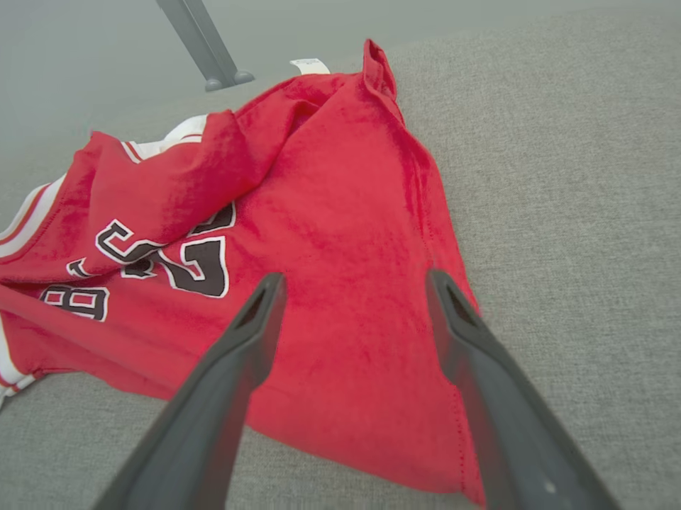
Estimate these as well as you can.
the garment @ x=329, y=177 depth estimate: 23 cm
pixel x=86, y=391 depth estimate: 21 cm
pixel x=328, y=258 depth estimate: 20 cm
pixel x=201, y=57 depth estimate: 68 cm
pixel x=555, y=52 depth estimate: 28 cm
